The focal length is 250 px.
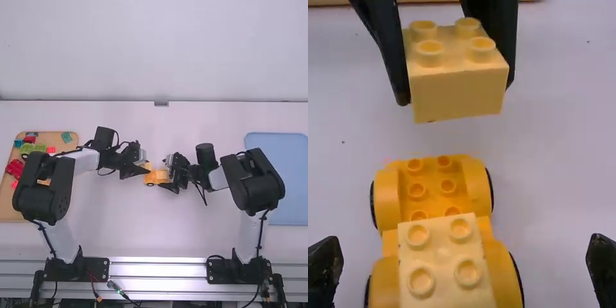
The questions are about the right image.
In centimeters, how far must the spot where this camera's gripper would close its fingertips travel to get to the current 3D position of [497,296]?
2.0

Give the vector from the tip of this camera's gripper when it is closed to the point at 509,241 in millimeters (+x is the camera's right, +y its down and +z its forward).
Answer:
(25, 11, 41)

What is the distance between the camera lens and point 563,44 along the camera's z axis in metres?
0.285

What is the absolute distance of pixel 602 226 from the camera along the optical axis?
0.469 feet

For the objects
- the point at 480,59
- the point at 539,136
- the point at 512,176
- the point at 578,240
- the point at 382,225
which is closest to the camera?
the point at 480,59

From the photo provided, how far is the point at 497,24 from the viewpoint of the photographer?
0.085 metres

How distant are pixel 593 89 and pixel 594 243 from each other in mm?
184

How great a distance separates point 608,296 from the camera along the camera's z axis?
81 millimetres

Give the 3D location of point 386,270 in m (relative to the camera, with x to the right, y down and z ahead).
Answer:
(-0.029, 0.045, 0.096)

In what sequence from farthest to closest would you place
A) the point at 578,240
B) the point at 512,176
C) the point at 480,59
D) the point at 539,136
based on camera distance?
the point at 539,136, the point at 512,176, the point at 578,240, the point at 480,59

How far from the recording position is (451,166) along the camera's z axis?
13.4 cm

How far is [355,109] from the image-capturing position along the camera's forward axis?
20.0cm

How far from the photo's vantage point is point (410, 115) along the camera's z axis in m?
0.198

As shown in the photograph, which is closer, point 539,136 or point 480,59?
point 480,59

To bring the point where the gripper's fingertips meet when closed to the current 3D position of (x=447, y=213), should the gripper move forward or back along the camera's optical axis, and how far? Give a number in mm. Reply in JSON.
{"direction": "forward", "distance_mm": 26}

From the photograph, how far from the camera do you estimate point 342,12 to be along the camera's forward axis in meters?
0.319

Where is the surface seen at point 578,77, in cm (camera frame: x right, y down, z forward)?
(11.3, -7.4, 24.2)

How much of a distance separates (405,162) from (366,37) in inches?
8.07

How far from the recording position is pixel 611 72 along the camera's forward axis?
0.251m

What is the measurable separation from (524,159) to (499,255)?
8.7 cm

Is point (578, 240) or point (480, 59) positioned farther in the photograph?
point (578, 240)

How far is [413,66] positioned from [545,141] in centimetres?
13.3

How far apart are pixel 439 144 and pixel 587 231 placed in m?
0.108

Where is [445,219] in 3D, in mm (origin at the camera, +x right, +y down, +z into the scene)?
(-7, 26, 100)

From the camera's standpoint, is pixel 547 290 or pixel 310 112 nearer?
pixel 547 290

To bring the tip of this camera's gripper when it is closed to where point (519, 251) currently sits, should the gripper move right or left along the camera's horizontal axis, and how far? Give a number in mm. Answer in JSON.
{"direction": "right", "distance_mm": 29}

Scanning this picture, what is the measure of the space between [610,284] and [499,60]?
0.267ft
